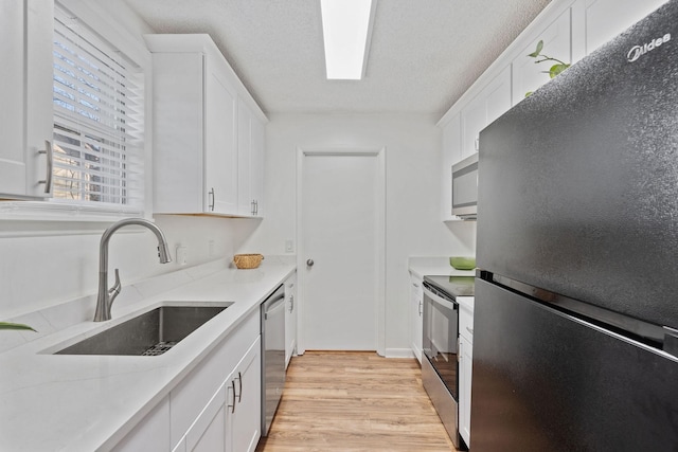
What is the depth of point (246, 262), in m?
2.920
